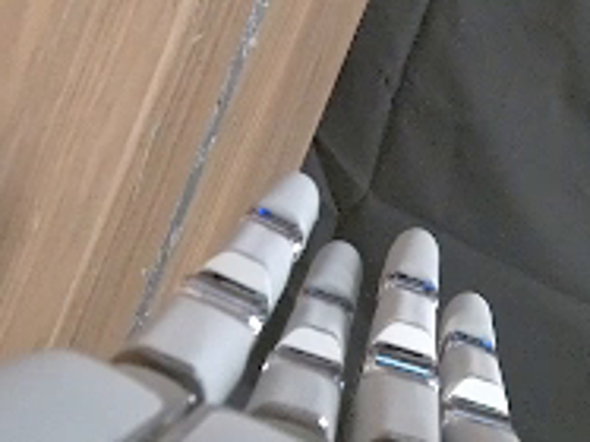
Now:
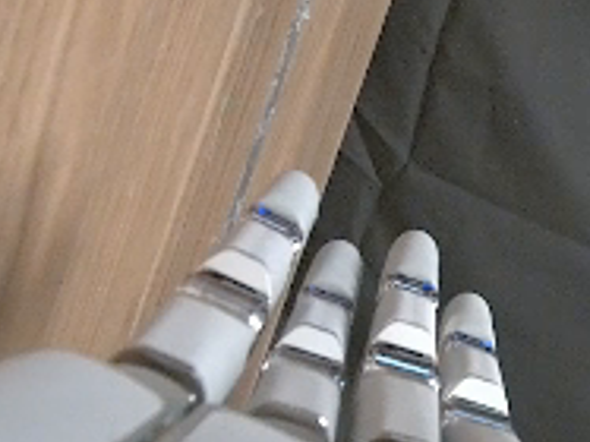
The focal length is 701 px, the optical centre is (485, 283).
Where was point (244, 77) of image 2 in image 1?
[178, 104]
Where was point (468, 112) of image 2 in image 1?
[431, 145]
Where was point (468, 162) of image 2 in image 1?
[430, 196]
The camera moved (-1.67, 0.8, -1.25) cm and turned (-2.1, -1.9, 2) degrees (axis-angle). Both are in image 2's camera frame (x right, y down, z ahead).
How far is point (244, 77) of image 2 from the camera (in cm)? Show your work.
Same point in image 1: (178, 104)
Lens distortion: small, but non-square pixels can throw off triangulation
Estimated depth: about 32.2 cm
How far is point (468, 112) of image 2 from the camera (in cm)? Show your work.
Same point in image 1: (431, 145)
Lens distortion: small, but non-square pixels can throw off triangulation
Estimated depth: about 64.2 cm
